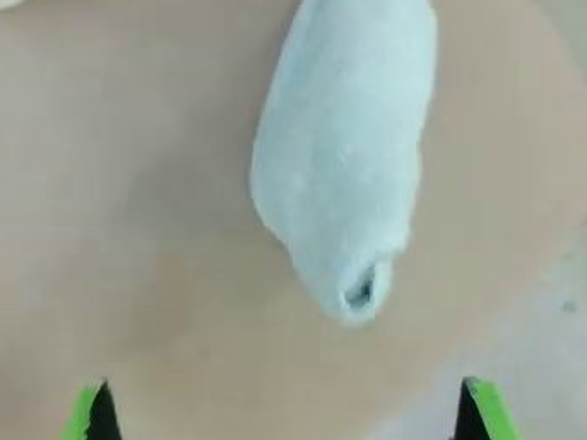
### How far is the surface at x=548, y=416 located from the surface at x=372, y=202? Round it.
around 158 cm

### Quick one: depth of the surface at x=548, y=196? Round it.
around 44 cm

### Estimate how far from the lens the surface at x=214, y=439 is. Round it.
around 40 cm

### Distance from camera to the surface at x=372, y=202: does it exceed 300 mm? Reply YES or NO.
NO

